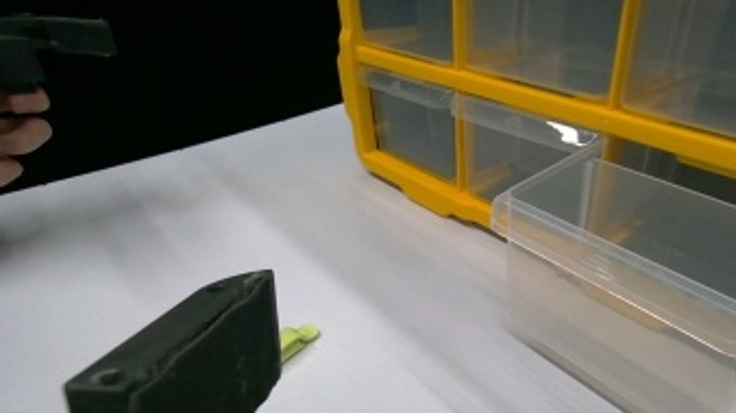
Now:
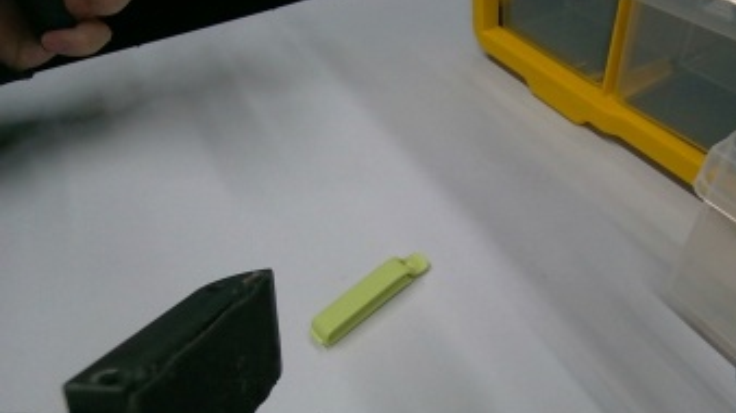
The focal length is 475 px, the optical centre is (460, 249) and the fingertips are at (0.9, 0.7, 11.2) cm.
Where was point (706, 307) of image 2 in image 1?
[545, 334]
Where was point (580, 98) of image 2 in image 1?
[442, 196]
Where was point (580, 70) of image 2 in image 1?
[443, 177]
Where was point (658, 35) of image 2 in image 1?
[497, 147]
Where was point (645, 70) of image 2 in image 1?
[489, 171]
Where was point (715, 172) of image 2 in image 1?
[505, 217]
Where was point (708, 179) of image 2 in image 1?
[502, 222]
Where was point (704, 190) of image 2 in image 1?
[504, 231]
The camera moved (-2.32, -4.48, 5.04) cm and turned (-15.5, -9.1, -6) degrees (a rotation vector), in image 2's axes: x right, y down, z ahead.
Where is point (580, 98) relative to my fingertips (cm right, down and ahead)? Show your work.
In image 1: (442, 196)
Lens distortion: small
Without the rotation = (442, 196) rotated by (15.5, 9.1, 6) degrees = (533, 60)
Shift in x = 533 - 580 = -47 px
Pixels from centre = 533 - 460 = 73 px
Depth = (focal length · move right - pixels from centre · move ahead) / shift = (475 · (-2.32) - 73 · 5.04) / (-47) = (-1102 - 367.92) / (-47) = -1469.92 / (-47) = 31.3 cm
Right of the camera = (x - centre x) · depth / focal length = (580 - 460) · 31.3 / 475 = 7.9 cm
Down from the camera = (y - centre y) · depth / focal length = (98 - 249) · 31.3 / 475 = -10.0 cm
From the fingertips = (right, down, depth) - fingertips = (7.9, -10.0, 31.3) - (0.9, 0.7, 11.2) = (7.0, -10.7, 20.1) cm
Between the fingers? no
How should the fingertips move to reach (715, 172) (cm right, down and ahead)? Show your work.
In image 1: (505, 217)
Lens distortion: small
Without the rotation = (505, 217) rotated by (15.5, 9.1, 6) degrees = (599, 89)
Shift in x = 599 - 715 = -116 px
Pixels from centre = 599 - 460 = 139 px
Depth = (focal length · move right - pixels from centre · move ahead) / shift = (475 · (-2.32) - 139 · 5.04) / (-116) = (-1102 - 700.56) / (-116) = -1802.56 / (-116) = 15.5 cm
Right of the camera = (x - centre x) · depth / focal length = (715 - 460) · 15.5 / 475 = 8.3 cm
Down from the camera = (y - centre y) · depth / focal length = (172 - 249) · 15.5 / 475 = -2.5 cm
From the fingertips = (right, down, depth) - fingertips = (8.3, -2.5, 15.5) - (0.9, 0.7, 11.2) = (7.4, -3.2, 4.3) cm
Between the fingers? no
